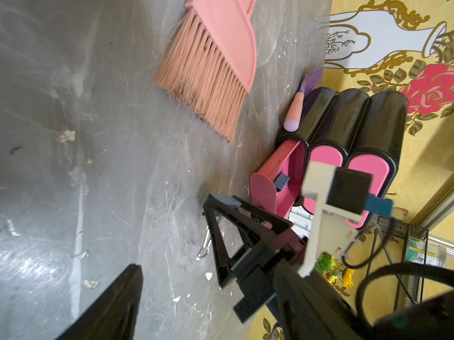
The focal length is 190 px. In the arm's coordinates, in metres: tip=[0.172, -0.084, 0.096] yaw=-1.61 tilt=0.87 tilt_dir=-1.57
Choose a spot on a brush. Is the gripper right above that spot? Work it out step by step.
Brush: pixel (207, 69)
Spot straight below the gripper: (115, 202)
Error right in the picture ≈ 0.098 m
Error up in the picture ≈ 0.087 m
Picture right, in the arm's axes = (cos(yaw), sin(yaw)) = (cos(-1.61), sin(-1.61)) = (-0.039, -0.999)
Picture up, in the arm's axes = (-sin(yaw), cos(yaw)) = (0.999, -0.039)
Move = error right * picture right + error up * picture up = 0.098 * (-0.039, -0.999) + 0.087 * (0.999, -0.039) = (0.083, -0.101) m
Target = tip + move = (0.172, -0.084) + (0.083, -0.101) = (0.255, -0.185) m
Length of the move = sqrt(0.083^2 + (-0.101)^2) = 0.131 m
Lined up (within 0.02 m)? 0.131 >= 0.02, so no
